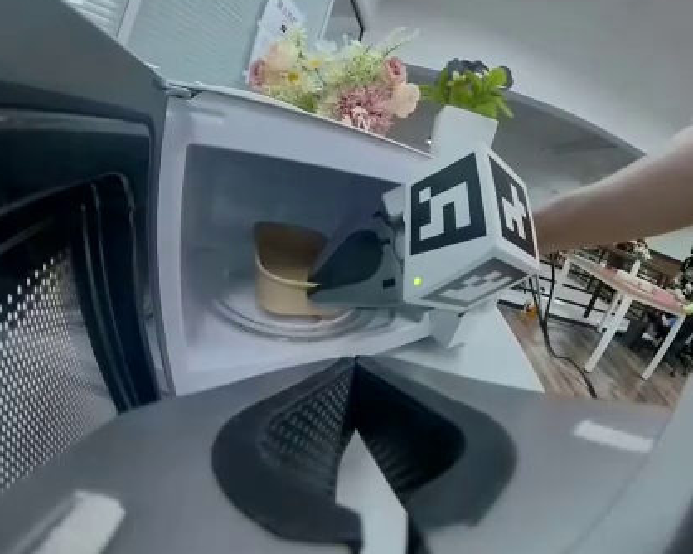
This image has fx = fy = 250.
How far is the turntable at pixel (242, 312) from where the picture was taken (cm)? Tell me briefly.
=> The turntable at pixel (242, 312) sits 27.2 cm from the camera.
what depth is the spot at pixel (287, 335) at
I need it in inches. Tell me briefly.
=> In this image, the depth of the spot at pixel (287, 335) is roughly 10.1 in.
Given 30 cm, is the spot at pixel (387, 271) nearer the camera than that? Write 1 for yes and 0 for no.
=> 1
